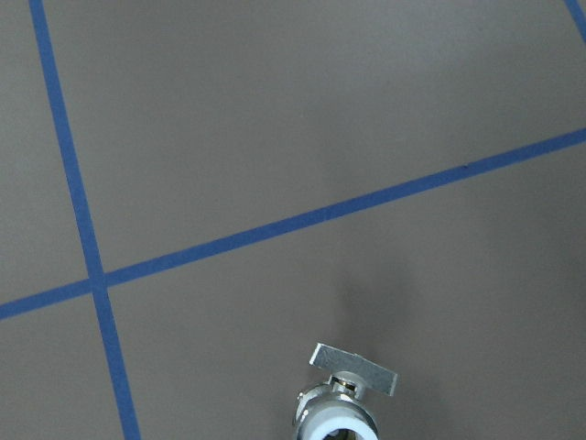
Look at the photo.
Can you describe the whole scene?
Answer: A plain grey surface is crossed by straight blue lines that form a large grid. At the bottom edge is a metal fitting with a flat handle and a pale round opening, partly cut off by the frame. The rest of the surface is bare.
What's the distance to the valve at (343, 407) from the camera position? Measure in cm. No need to be exact. Don't use digits.
Answer: twenty centimetres
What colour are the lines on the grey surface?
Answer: Blue
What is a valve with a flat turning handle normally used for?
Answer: Controlling the flow of liquid or gas
